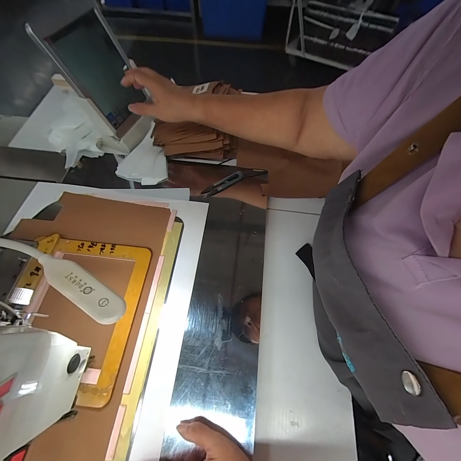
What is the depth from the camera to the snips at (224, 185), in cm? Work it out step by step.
Edge pixels: (202, 196), (243, 173)
Real span across the line of sight ~ 10.5 cm
Span in pixels = sqrt((243 - 202)**2 + (196 - 173)**2) = 47 px
Focal length ~ 210 px
Distance from the camera = focal length * real span / span in pixels = 210 * 10.5 / 47 = 46.9 cm
